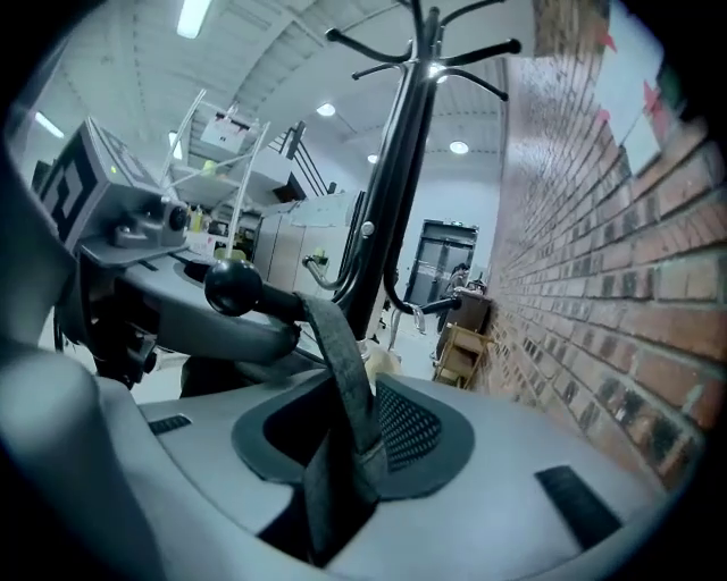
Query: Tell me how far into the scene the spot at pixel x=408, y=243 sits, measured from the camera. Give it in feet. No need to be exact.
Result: 16 feet.
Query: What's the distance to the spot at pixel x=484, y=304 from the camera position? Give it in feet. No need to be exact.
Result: 5 feet.
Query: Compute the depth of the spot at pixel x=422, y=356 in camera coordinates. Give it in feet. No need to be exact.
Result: 7 feet.
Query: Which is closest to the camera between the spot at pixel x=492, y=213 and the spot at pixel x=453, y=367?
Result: The spot at pixel x=453, y=367.
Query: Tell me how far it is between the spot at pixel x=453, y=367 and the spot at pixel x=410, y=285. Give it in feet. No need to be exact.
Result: 13 feet.
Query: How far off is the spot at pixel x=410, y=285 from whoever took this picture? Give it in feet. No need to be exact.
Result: 17 feet.
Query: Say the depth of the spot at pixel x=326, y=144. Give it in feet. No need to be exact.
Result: 13 feet.
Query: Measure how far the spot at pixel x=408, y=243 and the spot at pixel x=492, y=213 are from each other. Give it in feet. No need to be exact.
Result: 8 feet.
